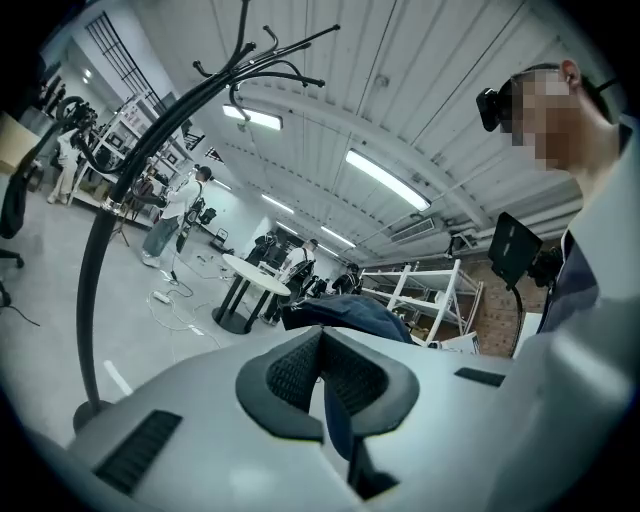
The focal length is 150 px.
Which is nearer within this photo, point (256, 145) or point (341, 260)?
point (256, 145)

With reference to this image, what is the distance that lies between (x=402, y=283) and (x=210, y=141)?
5054 millimetres

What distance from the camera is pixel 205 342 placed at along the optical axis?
112.2 cm

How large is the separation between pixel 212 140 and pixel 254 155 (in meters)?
1.15

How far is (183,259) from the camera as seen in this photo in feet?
7.76

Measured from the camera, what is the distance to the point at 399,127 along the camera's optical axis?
1.24 meters

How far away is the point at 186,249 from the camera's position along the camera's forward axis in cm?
288.8

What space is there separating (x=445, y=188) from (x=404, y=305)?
1.83 metres

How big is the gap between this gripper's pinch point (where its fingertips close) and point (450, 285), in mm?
1843

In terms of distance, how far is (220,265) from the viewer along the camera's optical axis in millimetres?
3465

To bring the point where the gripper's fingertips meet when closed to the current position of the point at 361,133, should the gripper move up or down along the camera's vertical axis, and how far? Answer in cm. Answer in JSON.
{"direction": "up", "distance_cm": 141.3}

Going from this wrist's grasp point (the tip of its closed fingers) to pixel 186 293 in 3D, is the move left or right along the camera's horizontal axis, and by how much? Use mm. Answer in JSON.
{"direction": "left", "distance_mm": 1780}

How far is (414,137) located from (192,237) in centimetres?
579.8

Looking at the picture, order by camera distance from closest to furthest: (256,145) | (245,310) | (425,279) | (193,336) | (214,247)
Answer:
(193,336) → (425,279) → (245,310) → (256,145) → (214,247)

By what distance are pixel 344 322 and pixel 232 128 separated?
13.066 feet

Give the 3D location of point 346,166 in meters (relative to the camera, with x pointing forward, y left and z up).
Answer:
(2.245, -0.431, 1.438)

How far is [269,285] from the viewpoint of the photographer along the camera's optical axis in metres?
1.59

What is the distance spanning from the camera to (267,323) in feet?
7.53

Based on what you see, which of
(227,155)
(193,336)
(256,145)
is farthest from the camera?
(227,155)

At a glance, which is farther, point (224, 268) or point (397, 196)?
point (224, 268)

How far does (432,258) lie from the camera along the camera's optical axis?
249.8 centimetres

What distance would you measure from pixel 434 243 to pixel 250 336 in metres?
3.19

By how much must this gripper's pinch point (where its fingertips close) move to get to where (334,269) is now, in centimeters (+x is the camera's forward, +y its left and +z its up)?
(490.5, -47.5, -45.4)

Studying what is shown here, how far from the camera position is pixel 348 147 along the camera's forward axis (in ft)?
6.13

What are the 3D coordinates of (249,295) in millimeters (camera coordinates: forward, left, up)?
(2980, 1497, -875)

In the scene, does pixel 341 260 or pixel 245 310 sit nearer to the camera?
pixel 245 310

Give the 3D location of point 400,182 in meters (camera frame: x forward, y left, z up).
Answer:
(1.520, -0.922, 0.827)
